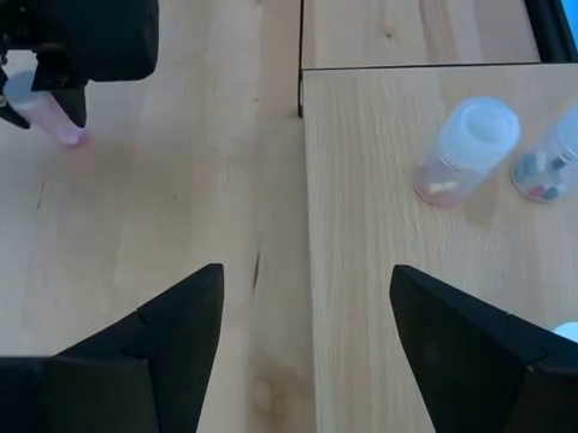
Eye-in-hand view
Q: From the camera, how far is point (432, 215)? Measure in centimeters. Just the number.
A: 23.5
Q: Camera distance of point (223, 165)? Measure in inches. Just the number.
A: 11.6
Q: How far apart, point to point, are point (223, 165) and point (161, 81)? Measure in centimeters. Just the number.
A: 9.8
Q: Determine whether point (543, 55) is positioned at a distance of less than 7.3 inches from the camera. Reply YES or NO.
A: NO
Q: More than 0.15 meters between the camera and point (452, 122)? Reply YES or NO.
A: YES
